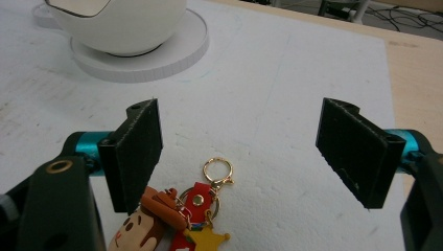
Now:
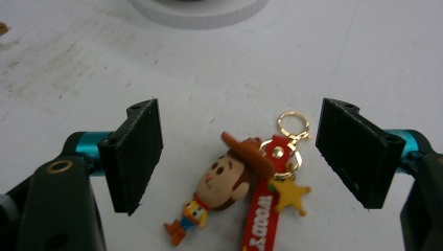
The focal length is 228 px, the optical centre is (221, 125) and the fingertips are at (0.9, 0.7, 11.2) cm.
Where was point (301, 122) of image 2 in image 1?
[226, 167]
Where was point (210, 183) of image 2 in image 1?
[118, 241]
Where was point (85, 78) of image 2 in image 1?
[13, 137]
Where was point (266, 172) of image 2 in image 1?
[179, 224]
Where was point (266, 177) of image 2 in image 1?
[181, 228]
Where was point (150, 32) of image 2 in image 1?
[90, 88]
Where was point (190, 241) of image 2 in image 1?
out of view
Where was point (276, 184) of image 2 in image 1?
[192, 234]
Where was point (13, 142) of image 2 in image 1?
out of view
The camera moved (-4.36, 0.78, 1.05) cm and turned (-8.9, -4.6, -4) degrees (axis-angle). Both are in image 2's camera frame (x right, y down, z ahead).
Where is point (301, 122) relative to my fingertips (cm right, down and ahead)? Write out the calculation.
Match in image 1: (226, 167)
Lens distortion: small
Corrected for the turn = (226, 167) rotated by (8.9, 4.6, 4) degrees = (242, 132)
Shift in x = 242 - 301 = -59 px
Pixels from centre = 242 - 221 = 21 px
Depth = (focal length · move right - pixels from centre · move ahead) / shift = (228 · (-4.36) - 21 · 1.05) / (-59) = (-994.08 - 22.05) / (-59) = -1016.13 / (-59) = 17.2 cm
Right of the camera = (x - centre x) · depth / focal length = (301 - 221) · 17.2 / 228 = 6.0 cm
Down from the camera = (y - centre y) · depth / focal length = (122 - 125) · 17.2 / 228 = -0.2 cm
Offset = (right, down, depth) - fingertips = (6.0, -0.2, 17.2) - (0.9, 0.7, 11.2) = (5.1, -0.9, 6.0) cm
Would the fingertips close on that exact spot? no
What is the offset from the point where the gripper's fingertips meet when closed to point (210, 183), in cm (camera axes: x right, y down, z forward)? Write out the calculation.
Match in image 1: (118, 241)
Lens distortion: small
Corrected for the turn = (118, 241) rotated by (8.9, 4.6, 4) degrees = (139, 191)
Shift in x = 139 - 210 = -71 px
Pixels from centre = 139 - 221 = -82 px
Depth = (focal length · move right - pixels from centre · move ahead) / shift = (228 · (-4.36) - (-82) · 1.05) / (-71) = (-994.08 - (-86.1)) / (-71) = -907.98 / (-71) = 12.8 cm
Right of the camera = (x - centre x) · depth / focal length = (210 - 221) · 12.8 / 228 = -0.6 cm
Down from the camera = (y - centre y) · depth / focal length = (183 - 125) · 12.8 / 228 = 3.3 cm
Offset = (right, down, depth) - fingertips = (-0.6, 3.3, 12.8) - (0.9, 0.7, 11.2) = (-1.5, 2.6, 1.6) cm
Would the fingertips close on that exact spot? no
